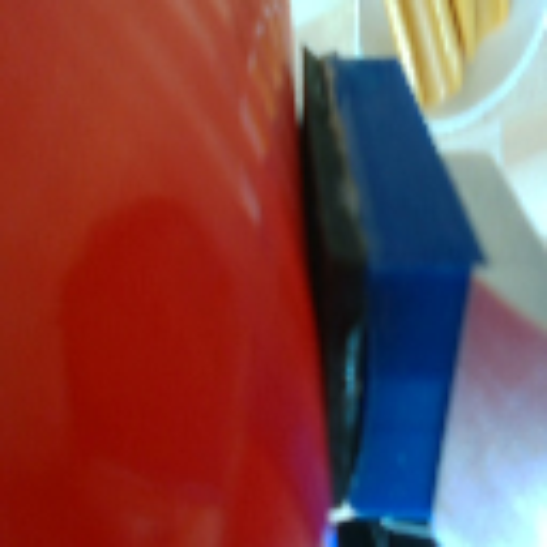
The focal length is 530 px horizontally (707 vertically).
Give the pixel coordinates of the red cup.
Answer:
(151, 279)

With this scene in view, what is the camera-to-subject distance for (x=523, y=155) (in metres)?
0.389

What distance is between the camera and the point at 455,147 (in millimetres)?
382

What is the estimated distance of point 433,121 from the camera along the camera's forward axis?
0.321 metres

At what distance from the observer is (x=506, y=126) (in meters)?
0.375

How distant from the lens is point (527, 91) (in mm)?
362

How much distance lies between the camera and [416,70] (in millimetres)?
311
